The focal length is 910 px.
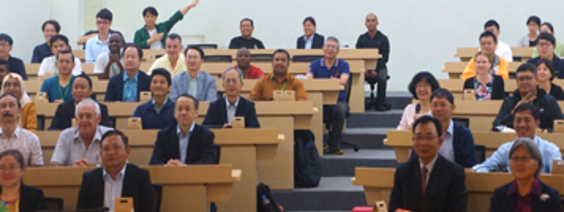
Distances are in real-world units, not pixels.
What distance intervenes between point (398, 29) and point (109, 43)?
12.3 ft

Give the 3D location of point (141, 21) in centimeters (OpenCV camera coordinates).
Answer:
(-157, -95, 1057)

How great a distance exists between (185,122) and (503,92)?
2303 mm

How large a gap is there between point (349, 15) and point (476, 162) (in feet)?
19.0

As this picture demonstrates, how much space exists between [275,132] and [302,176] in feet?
2.11

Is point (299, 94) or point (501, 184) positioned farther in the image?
point (299, 94)

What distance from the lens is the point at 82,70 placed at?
800 centimetres

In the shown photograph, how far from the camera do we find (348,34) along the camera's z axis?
1024cm

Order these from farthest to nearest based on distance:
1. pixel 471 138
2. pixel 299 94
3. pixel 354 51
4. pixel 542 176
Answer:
pixel 354 51
pixel 299 94
pixel 471 138
pixel 542 176

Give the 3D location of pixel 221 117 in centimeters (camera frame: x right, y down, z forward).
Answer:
(-36, 7, 570)

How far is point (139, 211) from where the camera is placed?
13.3 feet

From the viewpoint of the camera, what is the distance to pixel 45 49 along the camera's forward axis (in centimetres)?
878

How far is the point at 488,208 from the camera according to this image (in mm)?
3783

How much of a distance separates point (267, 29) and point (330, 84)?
153 inches

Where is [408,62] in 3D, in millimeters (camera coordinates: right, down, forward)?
(1412, -487, 10110)

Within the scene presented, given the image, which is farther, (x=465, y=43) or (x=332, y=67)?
(x=465, y=43)

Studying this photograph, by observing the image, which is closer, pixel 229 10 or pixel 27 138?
pixel 27 138

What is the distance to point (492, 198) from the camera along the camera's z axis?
3.59 metres

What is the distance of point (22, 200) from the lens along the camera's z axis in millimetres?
4077

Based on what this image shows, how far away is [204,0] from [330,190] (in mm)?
5470

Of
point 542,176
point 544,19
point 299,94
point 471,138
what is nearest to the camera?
point 542,176

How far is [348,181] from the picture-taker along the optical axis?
5.84 meters

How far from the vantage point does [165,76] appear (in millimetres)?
5700
